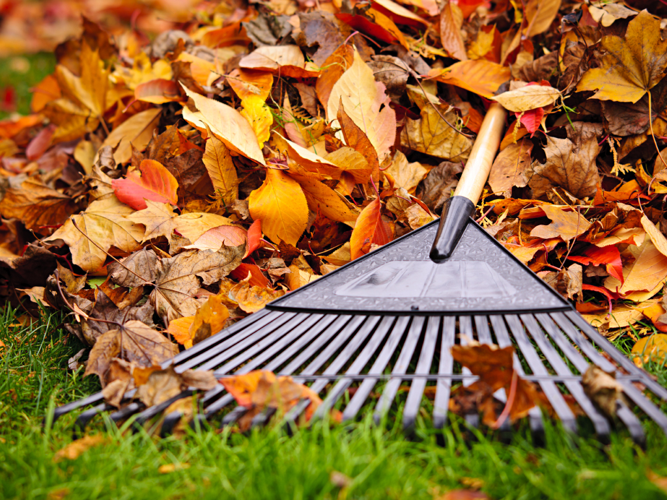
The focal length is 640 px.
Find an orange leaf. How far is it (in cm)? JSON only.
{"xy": [474, 76], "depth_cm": 78.6}
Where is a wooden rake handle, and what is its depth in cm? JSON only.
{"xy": [469, 184], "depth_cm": 68.5}
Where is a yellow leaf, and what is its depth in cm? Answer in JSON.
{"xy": [364, 106], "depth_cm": 71.8}
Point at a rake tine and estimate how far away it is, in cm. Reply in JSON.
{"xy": [249, 367], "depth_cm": 52.4}
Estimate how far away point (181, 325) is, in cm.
60.4
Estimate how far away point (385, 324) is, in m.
0.557
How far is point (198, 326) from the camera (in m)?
0.590
